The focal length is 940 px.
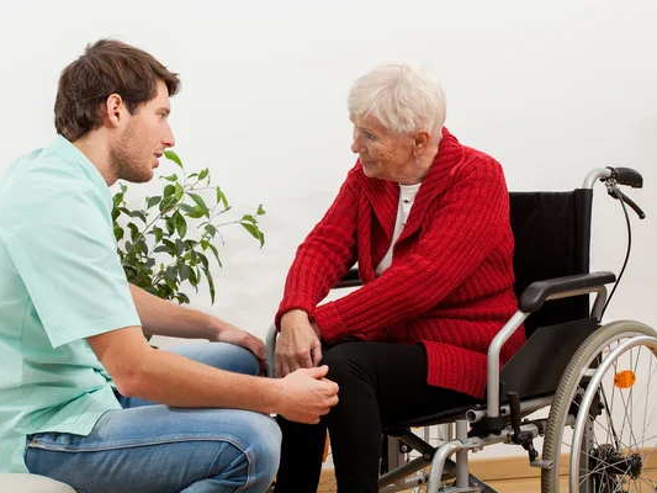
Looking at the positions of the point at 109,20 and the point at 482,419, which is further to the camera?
the point at 109,20

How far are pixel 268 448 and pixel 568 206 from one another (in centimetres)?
103

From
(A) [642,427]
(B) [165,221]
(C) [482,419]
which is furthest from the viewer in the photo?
(A) [642,427]

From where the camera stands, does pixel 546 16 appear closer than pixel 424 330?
No

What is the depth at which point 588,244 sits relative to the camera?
7.10 ft

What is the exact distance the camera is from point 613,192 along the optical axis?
88.7 inches

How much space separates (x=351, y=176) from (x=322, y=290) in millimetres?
286

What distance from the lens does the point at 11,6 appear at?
8.68 ft

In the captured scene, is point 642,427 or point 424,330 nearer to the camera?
point 424,330

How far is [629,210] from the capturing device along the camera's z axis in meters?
3.03

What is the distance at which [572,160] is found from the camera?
301 centimetres

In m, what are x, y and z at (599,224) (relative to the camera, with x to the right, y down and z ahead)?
(0.88, -0.07, 3.04)

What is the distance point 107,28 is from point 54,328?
1.47m

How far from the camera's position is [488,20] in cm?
291

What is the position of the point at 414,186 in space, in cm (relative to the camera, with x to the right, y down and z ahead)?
(19, -13, 211)

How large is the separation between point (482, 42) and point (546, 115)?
0.31 m

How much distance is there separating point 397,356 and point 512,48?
1.40 metres

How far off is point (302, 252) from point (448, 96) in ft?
3.13

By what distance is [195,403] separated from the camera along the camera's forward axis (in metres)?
1.54

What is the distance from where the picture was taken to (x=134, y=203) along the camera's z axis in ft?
8.97

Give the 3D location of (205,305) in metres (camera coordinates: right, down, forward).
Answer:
(-0.37, 0.18, 2.81)

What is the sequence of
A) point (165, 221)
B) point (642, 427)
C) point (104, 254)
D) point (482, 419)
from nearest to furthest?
point (104, 254)
point (482, 419)
point (165, 221)
point (642, 427)

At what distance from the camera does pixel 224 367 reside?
1.95 meters
